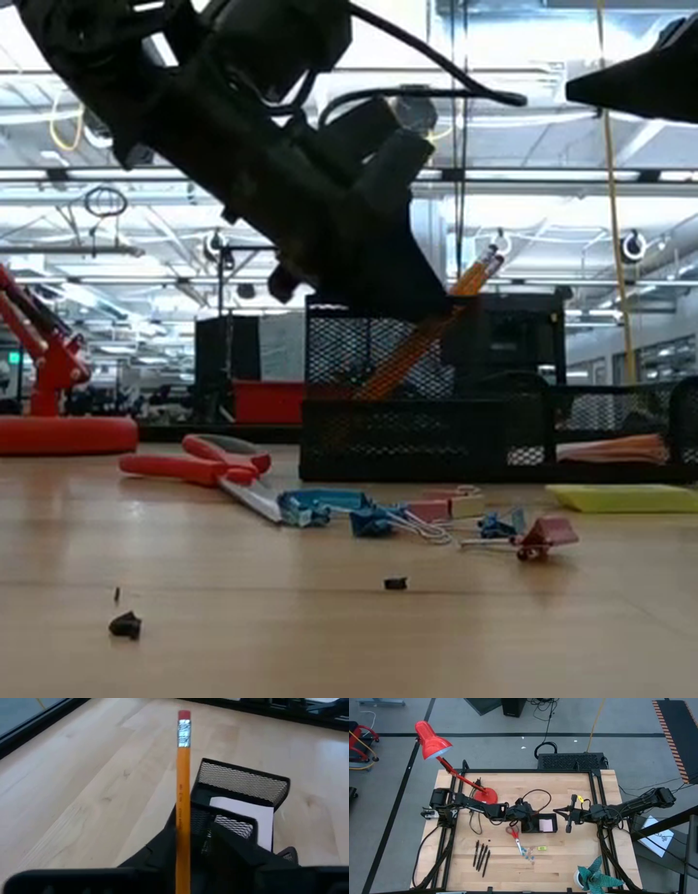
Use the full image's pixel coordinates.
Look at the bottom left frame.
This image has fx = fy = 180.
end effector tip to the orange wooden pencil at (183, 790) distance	2.7 cm
